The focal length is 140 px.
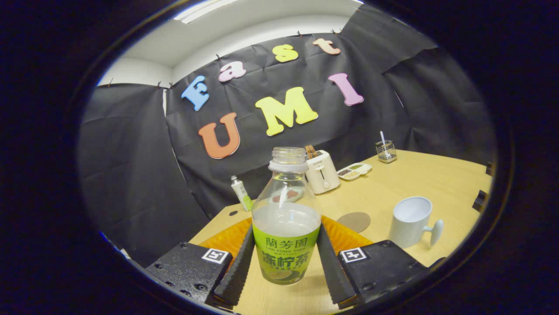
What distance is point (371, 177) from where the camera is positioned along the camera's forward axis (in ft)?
1.737

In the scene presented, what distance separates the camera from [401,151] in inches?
24.69

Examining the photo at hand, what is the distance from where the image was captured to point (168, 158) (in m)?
0.757

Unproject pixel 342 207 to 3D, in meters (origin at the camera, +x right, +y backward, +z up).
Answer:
(0.194, -0.415, -0.180)

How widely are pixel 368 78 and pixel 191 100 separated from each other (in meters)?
1.409

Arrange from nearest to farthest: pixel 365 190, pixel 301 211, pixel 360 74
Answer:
pixel 301 211 < pixel 365 190 < pixel 360 74

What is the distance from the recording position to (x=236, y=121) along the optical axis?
86.4cm

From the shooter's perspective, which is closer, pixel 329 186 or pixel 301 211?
pixel 301 211

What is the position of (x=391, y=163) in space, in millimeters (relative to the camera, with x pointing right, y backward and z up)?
(537, -548, -20)

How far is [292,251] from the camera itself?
8.8 centimetres

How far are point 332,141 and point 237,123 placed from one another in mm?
614

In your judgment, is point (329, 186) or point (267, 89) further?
point (267, 89)

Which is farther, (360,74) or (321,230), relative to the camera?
(360,74)

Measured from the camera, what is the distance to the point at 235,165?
0.867 meters

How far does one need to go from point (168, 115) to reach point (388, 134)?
174.4 cm

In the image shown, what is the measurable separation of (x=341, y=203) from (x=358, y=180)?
18.7 centimetres

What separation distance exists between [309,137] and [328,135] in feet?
0.389

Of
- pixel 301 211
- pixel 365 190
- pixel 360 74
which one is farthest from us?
pixel 360 74

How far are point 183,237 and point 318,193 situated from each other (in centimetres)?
88.8

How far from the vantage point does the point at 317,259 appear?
20.3 cm

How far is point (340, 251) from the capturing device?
0.064m

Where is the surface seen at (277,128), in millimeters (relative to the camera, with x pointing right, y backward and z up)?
(-37, -843, 223)

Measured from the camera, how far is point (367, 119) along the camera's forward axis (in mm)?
774
